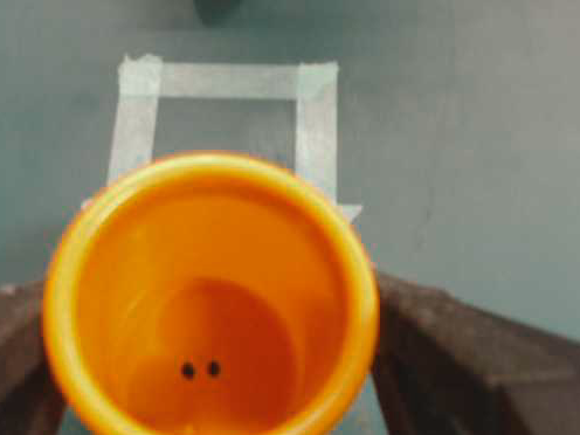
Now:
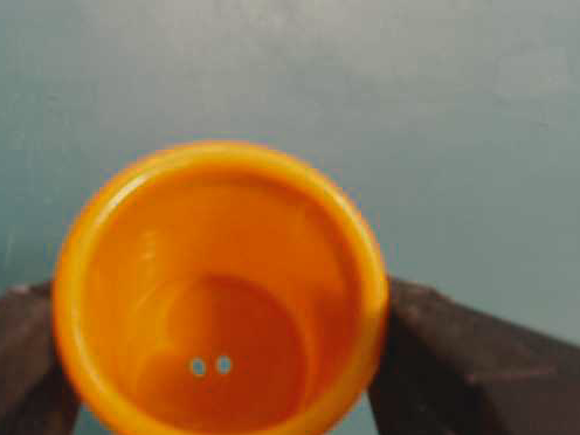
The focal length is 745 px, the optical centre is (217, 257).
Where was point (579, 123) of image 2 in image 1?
out of view
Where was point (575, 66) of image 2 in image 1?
out of view
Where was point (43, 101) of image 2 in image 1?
out of view
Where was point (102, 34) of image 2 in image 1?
out of view
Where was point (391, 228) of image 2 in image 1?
out of view
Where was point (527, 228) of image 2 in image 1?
out of view
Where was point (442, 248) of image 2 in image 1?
out of view
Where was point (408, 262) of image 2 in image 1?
out of view
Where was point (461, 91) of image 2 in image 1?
out of view
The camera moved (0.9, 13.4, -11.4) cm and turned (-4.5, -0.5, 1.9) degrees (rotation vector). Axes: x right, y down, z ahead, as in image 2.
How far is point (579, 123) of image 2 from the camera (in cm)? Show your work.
Same point in image 1: out of view, so can't triangulate
Depth ≈ 25.5 cm
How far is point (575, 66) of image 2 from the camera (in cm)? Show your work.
Same point in image 1: out of view, so can't triangulate
Depth ≈ 26.1 cm
